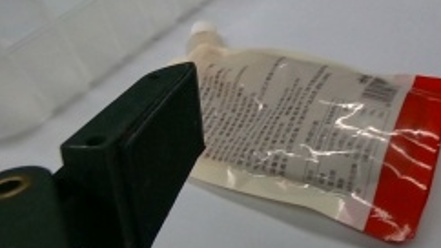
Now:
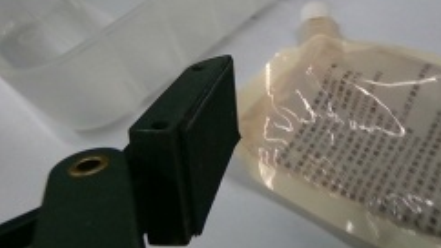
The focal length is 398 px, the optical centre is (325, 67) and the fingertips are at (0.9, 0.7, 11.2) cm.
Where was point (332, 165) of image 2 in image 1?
[207, 139]
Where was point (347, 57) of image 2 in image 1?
[224, 59]
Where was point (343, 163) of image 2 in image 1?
[215, 136]
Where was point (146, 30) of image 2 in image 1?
[49, 48]
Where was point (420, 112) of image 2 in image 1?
[272, 91]
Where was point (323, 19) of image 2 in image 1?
[207, 32]
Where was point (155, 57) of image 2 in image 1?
[61, 73]
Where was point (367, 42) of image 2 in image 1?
[245, 48]
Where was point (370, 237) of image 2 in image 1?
[229, 184]
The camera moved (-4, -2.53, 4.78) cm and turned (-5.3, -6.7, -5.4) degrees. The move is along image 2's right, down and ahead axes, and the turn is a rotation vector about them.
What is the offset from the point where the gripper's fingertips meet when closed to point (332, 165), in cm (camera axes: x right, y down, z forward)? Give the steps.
In image 1: (207, 139)
Lens distortion: small
Without the rotation = (207, 139) rotated by (5.3, 6.7, 5.4) degrees = (253, 91)
Disparity in x = 253 − 332 = -79 px
Pixels from centre = 253 − 325 = -72 px
Depth = (focal length × move right − pixels from centre × move ahead) / disparity = (398 × (-4) − (-72) × 4.78) / (-79) = (-1592 − (-344.16)) / (-79) = -1247.84 / (-79) = 15.8 cm
Right of the camera = (x − centre x) × depth / focal length = (332 − 325) × 15.8 / 398 = 0.3 cm
Down from the camera = (y − centre y) × depth / focal length = (165 − 67) × 15.8 / 398 = 3.9 cm
Offset = (right, down, depth) − fingertips = (0.3, 3.9, 15.8) − (0.9, 0.7, 11.2) = (-0.6, 3.2, 4.6) cm
Between the fingers? no
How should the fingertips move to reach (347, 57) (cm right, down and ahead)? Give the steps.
In image 1: (224, 59)
Lens distortion: small
Without the rotation = (224, 59) rotated by (5.3, 6.7, 5.4) degrees = (275, 15)
Disparity in x = 275 − 347 = -72 px
Pixels from centre = 275 − 325 = -50 px
Depth = (focal length × move right − pixels from centre × move ahead) / disparity = (398 × (-4) − (-50) × 4.78) / (-72) = (-1592 − (-239)) / (-72) = -1353 / (-72) = 18.8 cm
Right of the camera = (x − centre x) × depth / focal length = (347 − 325) × 18.8 / 398 = 1.0 cm
Down from the camera = (y − centre y) × depth / focal length = (57 − 67) × 18.8 / 398 = -0.5 cm
Offset = (right, down, depth) − fingertips = (1.0, -0.5, 18.8) − (0.9, 0.7, 11.2) = (0.1, -1.2, 7.6) cm
Between the fingers? no
